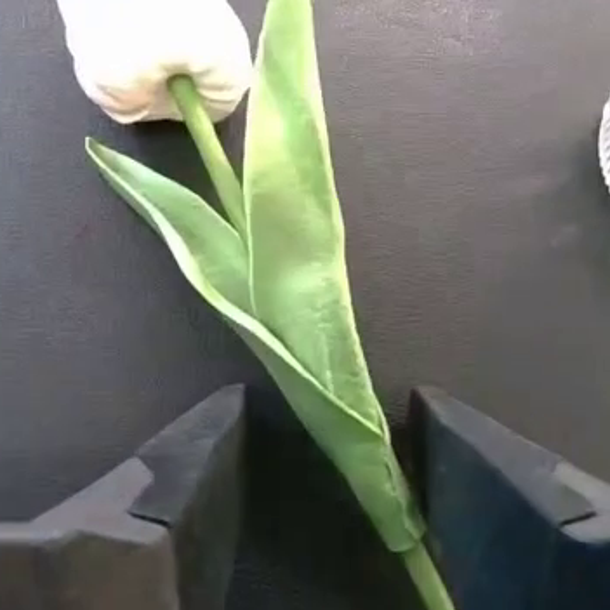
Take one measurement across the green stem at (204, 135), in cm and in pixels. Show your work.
Real size ≈ 2.8 cm
Edges: (177, 75), (244, 224)
Size in the image = √((244 − 177)² + (224 − 75)²) = 163 px
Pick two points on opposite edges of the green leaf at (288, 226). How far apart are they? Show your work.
Real size ≈ 1.6 cm
Edges: (249, 234), (341, 217)
Size in the image = √((341 − 249)² + (234 − 217)²) = 94 px
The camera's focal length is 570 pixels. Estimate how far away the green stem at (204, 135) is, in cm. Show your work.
Depth = focal length × real size ÷ size in the image = 570 × 2.8 ÷ 163 = 9.8 cm
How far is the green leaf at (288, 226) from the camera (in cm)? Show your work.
Depth = focal length × real size ÷ size in the image = 570 × 1.6 ÷ 94 = 9.7 cm
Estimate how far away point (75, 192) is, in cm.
11.1
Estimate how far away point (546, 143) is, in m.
0.122
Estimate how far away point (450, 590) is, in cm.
9.4
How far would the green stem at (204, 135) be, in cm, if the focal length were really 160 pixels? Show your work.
Depth = focal length × real size ÷ size in the image = 160 × 2.8 ÷ 163 = 2.7 cm
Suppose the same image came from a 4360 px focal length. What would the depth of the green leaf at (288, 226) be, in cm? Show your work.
Depth = focal length × real size ÷ size in the image = 4360 × 1.6 ÷ 94 = 74.2 cm
